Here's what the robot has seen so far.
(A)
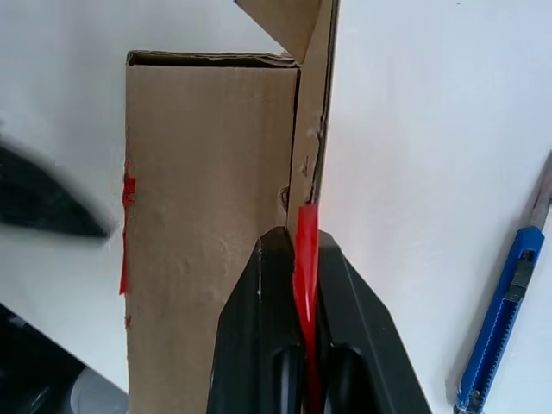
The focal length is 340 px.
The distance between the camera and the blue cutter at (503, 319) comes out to 7.3 inches.
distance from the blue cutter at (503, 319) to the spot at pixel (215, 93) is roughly 7.6 inches
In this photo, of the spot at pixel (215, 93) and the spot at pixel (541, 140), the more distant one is the spot at pixel (541, 140).
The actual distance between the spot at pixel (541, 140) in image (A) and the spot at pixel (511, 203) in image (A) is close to 1.5 inches.
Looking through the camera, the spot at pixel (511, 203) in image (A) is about 7.4 inches away.
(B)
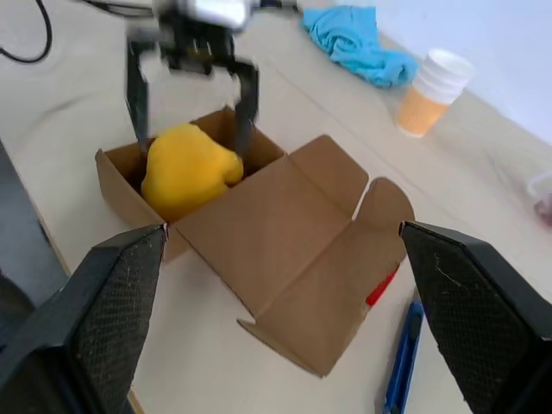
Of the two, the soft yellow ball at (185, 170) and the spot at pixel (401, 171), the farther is the spot at pixel (401, 171).
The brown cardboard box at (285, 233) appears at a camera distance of 10.9 inches.
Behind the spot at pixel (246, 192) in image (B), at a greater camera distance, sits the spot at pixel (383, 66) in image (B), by 13.9 inches.
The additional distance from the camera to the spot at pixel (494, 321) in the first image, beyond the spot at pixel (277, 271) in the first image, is 4.6 inches.
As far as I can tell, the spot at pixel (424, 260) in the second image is 3.4 inches from the camera.
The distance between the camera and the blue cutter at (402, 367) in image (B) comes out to 10.4 inches.
